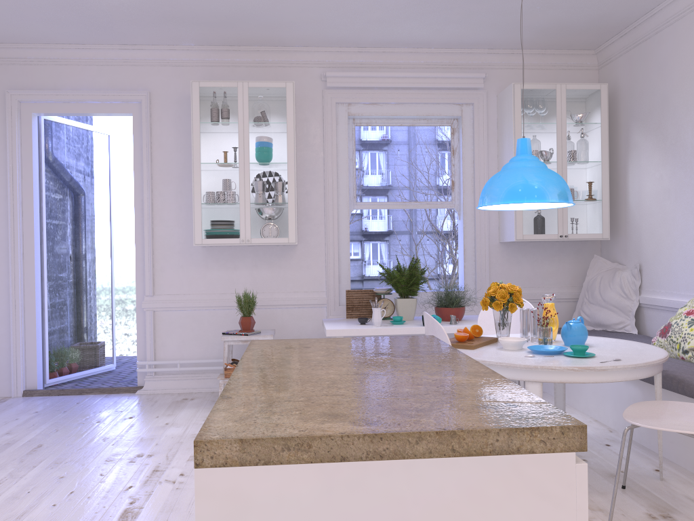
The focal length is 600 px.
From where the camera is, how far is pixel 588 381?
267 centimetres

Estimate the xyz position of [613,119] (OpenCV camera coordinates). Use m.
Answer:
(2.30, -1.22, 5.19)

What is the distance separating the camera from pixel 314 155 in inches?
206

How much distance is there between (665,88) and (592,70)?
108cm

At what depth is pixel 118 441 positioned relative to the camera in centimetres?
375

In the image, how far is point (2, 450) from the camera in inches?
143

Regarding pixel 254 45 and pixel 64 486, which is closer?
pixel 64 486

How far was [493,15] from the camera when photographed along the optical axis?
4.55 metres

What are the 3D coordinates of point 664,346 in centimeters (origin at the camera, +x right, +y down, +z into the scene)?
(195, 53, 369)

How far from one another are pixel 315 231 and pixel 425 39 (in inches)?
73.2

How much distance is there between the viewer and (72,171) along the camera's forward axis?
5.63 meters

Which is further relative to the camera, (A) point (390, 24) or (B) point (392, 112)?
(B) point (392, 112)

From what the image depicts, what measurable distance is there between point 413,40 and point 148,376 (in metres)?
3.62

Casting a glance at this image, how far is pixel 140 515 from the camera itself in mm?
2667

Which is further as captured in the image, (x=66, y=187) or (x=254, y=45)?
(x=66, y=187)

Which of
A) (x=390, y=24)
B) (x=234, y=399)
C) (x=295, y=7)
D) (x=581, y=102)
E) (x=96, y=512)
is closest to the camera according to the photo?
(x=234, y=399)

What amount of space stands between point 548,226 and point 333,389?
4.09 meters

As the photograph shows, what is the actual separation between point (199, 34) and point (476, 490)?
15.2ft

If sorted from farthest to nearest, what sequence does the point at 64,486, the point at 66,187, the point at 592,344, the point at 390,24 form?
the point at 66,187
the point at 390,24
the point at 592,344
the point at 64,486

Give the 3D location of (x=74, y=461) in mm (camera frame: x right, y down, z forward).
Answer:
(-1540, 1134, 3393)

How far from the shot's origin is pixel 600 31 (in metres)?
4.90

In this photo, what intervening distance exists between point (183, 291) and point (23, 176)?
1653 millimetres

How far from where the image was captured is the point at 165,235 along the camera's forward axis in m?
5.14
